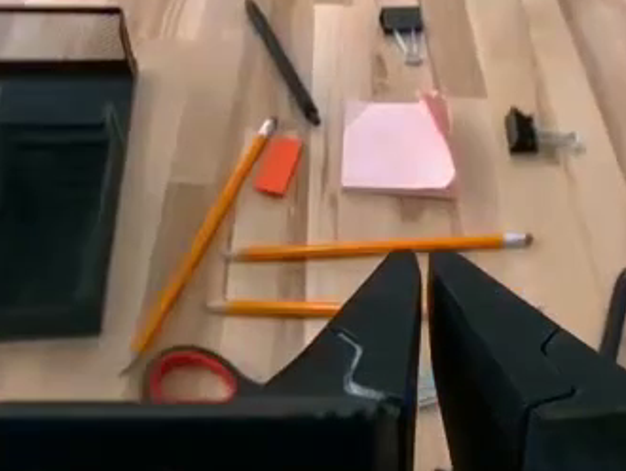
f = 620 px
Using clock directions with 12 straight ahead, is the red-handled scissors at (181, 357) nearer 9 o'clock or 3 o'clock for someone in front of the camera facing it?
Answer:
3 o'clock
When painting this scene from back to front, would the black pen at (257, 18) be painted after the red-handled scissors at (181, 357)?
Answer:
no
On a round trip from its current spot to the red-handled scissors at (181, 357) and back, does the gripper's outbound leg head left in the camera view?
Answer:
yes
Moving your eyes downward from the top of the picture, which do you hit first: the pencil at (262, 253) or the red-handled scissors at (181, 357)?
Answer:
the pencil
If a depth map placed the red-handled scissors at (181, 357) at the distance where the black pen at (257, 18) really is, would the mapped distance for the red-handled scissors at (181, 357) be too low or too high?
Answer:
too high
